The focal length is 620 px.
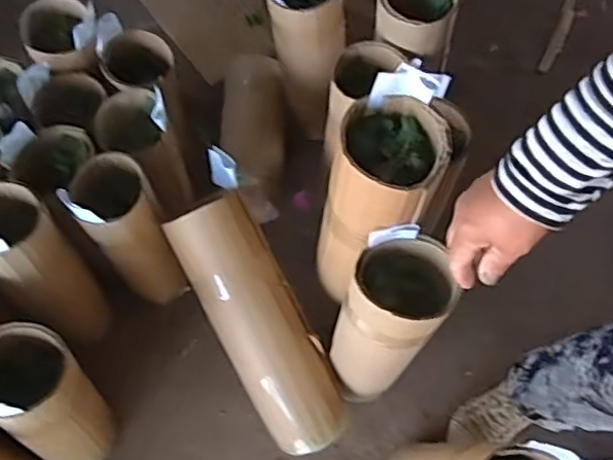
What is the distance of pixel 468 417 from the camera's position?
1.078 metres

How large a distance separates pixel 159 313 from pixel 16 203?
1.150 ft

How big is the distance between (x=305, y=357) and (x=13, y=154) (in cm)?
54.9

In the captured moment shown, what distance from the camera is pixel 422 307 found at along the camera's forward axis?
75.4 centimetres

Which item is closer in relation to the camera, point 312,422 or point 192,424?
point 312,422

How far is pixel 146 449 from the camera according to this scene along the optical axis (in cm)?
104.1

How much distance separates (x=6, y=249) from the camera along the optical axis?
805mm

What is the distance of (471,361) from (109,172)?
0.710m

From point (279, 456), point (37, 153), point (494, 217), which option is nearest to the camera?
point (494, 217)

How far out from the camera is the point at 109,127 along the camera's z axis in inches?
39.84

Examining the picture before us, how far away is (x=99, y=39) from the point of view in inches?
40.60

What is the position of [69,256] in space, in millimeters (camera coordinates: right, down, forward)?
(-355, 40, 908)

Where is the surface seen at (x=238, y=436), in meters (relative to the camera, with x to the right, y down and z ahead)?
(-0.121, 0.365, 1.072)

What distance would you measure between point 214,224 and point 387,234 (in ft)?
0.975

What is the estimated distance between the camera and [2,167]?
2.957 feet

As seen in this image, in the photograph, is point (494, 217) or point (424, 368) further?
point (424, 368)

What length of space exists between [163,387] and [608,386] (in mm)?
715

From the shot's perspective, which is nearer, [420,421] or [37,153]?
[37,153]

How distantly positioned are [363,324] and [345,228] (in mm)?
133

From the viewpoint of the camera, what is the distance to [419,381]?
1.105 meters

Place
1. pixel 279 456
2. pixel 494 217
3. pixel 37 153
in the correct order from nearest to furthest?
pixel 494 217
pixel 37 153
pixel 279 456

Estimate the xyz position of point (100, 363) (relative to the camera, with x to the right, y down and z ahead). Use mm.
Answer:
(-364, 236, 1066)

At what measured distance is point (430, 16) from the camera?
1.058m
